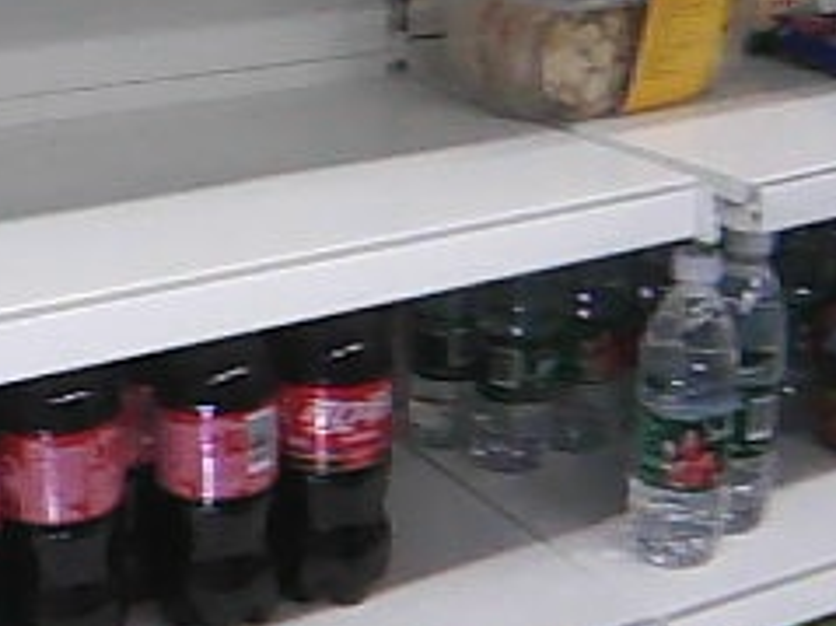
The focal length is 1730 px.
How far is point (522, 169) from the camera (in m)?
1.043
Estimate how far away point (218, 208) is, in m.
0.965
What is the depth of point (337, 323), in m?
1.068
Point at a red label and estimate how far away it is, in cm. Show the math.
Pixel: (330, 424)
Edge pixels: (281, 424), (390, 424)
Size in the image = 390 - 281 = 109 px
Physical size ≈ 6.9 cm
Distance = focal length · physical size / size in the image = 1730 · 6.9 / 109 = 109.5 cm
